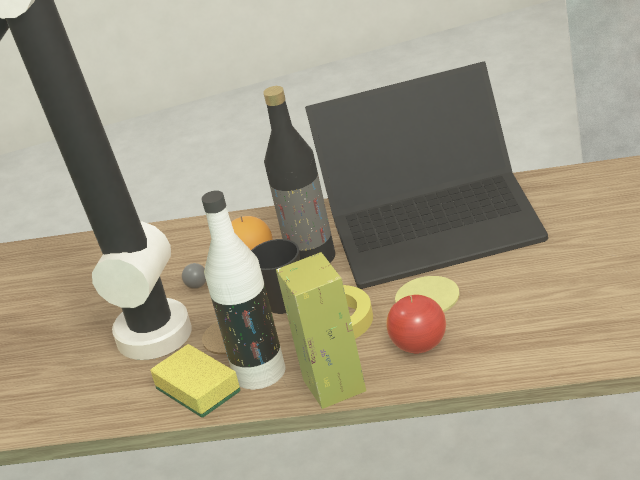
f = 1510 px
* **farther object (the box at pixel column 321, row 329 | the laptop at pixel column 420, row 176):** the laptop
* **pixel column 352, row 157 distance from lens:** 2.4 m
* **greater camera distance (pixel column 254, row 196, pixel column 587, row 226):** pixel column 254, row 196
